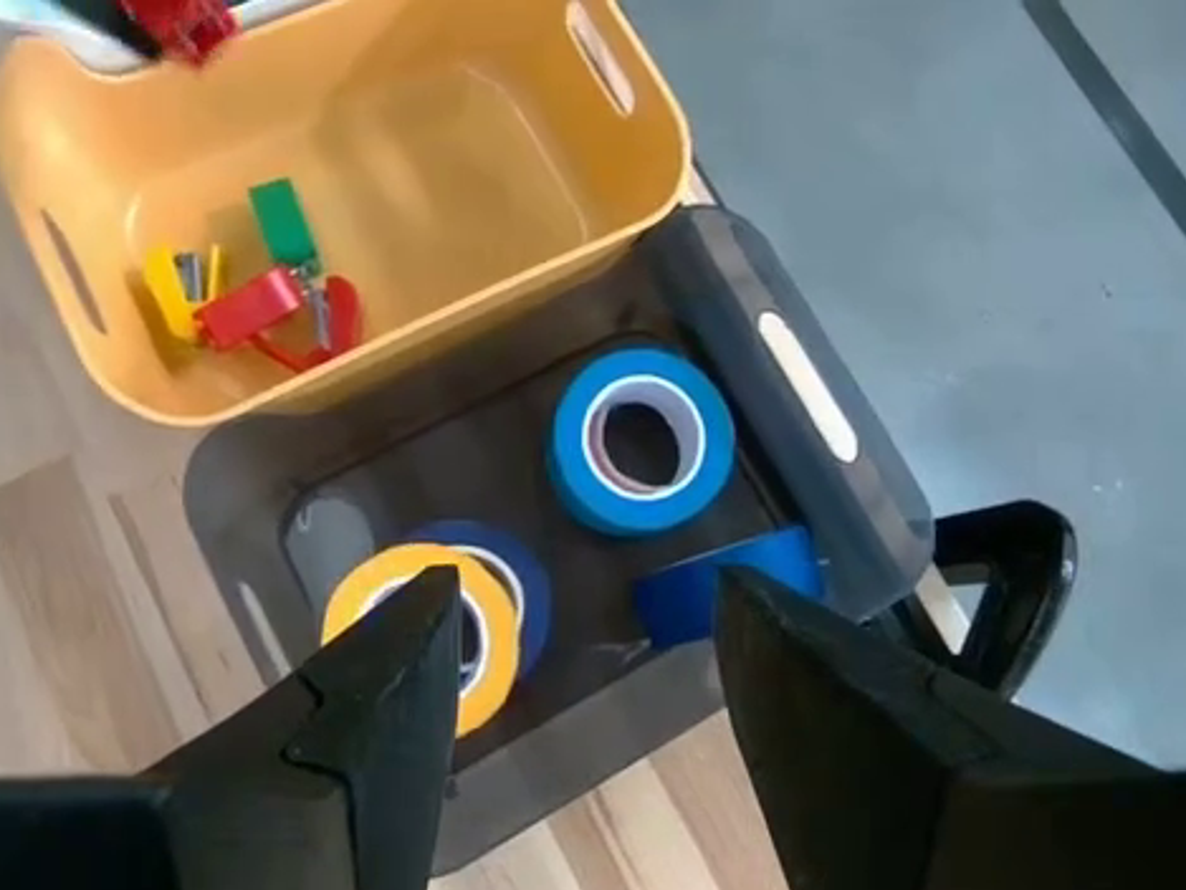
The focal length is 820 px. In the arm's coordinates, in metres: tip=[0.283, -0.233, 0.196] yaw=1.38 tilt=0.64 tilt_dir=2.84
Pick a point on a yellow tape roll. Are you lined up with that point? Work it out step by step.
Yellow tape roll: pixel (494, 630)
Where the gripper would land if lowered straight down: (516, 644)
Error right in the picture ≈ -0.007 m
Error up in the picture ≈ 0.004 m
Picture right, in the arm's axes = (cos(yaw), sin(yaw)) = (cos(1.38), sin(1.38)) = (0.190, 0.982)
Picture up, in the arm's axes = (-sin(yaw), cos(yaw)) = (-0.982, 0.190)
Move = error right × picture right + error up × picture up = -0.007 × (0.190, 0.982) + 0.004 × (-0.982, 0.190) = (-0.005, -0.006) m
Goal = tip + move = (0.283, -0.233) + (-0.005, -0.006) = (0.278, -0.239) m
Length of the move = √((-0.005)² + (-0.006)²) = 0.008 m
Lined up (within 0.02 m)? 0.008 < 0.02, so yes
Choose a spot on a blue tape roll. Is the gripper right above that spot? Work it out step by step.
Blue tape roll: pixel (641, 436)
Where the gripper would land if lowered straight down: (516, 644)
Error right in the picture ≈ 0.049 m
Error up in the picture ≈ 0.078 m
Picture right, in the arm's axes = (cos(yaw), sin(yaw)) = (cos(1.38), sin(1.38)) = (0.190, 0.982)
Picture up, in the arm's axes = (-sin(yaw), cos(yaw)) = (-0.982, 0.190)
Move = error right × picture right + error up × picture up = 0.049 × (0.190, 0.982) + 0.078 × (-0.982, 0.190) = (-0.067, 0.063) m
Goal = tip + move = (0.283, -0.233) + (-0.067, 0.063) = (0.216, -0.170) m
Length of the move = √((-0.067)² + 0.063²) = 0.092 m
Lined up (within 0.02 m)? 0.092 ≥ 0.02, so no
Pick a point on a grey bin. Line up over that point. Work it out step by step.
Grey bin: pixel (807, 481)
Where the gripper would land if lowered straight down: (516, 644)
Error right in the picture ≈ 0.108 m
Error up in the picture ≈ 0.059 m
Picture right, in the arm's axes = (cos(yaw), sin(yaw)) = (cos(1.38), sin(1.38)) = (0.190, 0.982)
Picture up, in the arm's axes = (-sin(yaw), cos(yaw)) = (-0.982, 0.190)
Move = error right × picture right + error up × picture up = 0.108 × (0.190, 0.982) + 0.059 × (-0.982, 0.190) = (-0.037, 0.117) m
Goal = tip + move = (0.283, -0.233) + (-0.037, 0.117) = (0.246, -0.116) m
Length of the move = √((-0.037)² + 0.117²) = 0.123 m
Already lined up (within 0.02 m)? 0.123 ≥ 0.02, so no
